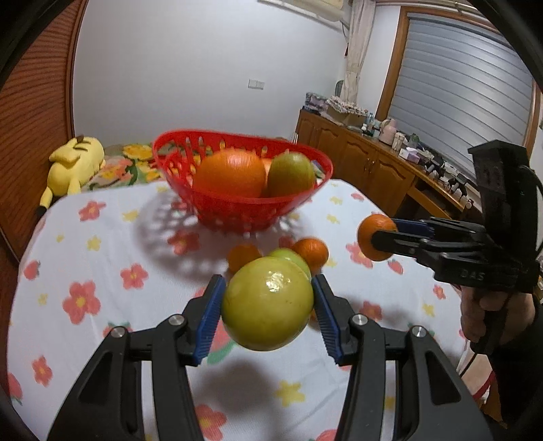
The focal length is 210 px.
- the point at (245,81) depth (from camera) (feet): 5.6
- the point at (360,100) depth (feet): 5.9
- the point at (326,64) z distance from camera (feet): 5.9
